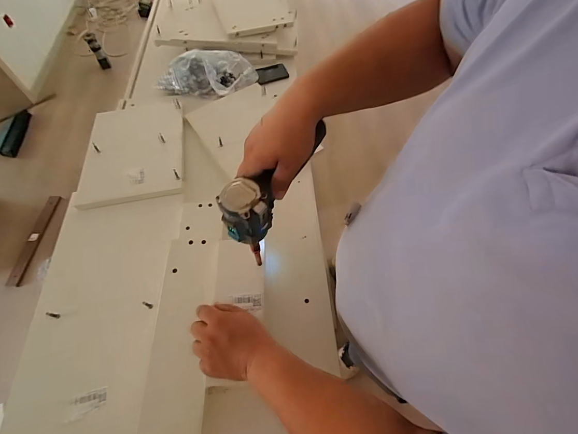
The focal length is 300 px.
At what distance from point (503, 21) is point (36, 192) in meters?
2.73

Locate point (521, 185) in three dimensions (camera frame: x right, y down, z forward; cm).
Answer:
(14.9, -2.0, 19.0)

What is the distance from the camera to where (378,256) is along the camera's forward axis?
34.9cm

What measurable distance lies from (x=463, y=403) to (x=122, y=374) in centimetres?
59.0

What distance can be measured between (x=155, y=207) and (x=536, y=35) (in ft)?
2.41

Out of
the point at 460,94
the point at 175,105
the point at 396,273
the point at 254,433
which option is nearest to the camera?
the point at 460,94

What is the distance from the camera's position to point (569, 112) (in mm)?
174

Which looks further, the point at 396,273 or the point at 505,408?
the point at 396,273

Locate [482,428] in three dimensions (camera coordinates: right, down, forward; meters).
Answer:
(0.127, 0.138, 0.194)

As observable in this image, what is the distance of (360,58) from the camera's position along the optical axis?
35.9 cm

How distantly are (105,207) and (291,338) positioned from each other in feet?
1.80

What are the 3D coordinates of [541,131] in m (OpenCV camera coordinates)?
(0.157, -0.053, 0.184)

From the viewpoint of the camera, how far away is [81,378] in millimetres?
562

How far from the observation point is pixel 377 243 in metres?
0.35

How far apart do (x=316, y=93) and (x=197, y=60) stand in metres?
0.71

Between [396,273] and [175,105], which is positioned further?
[175,105]

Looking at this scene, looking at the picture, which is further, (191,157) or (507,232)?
(191,157)

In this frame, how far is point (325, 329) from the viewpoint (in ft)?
2.23

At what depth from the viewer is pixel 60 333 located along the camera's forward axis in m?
0.60

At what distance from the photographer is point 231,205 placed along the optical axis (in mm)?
361

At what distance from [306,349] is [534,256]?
559mm

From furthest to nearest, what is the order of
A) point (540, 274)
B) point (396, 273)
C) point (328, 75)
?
point (328, 75) > point (396, 273) > point (540, 274)

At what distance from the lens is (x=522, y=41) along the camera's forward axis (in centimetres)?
21.0
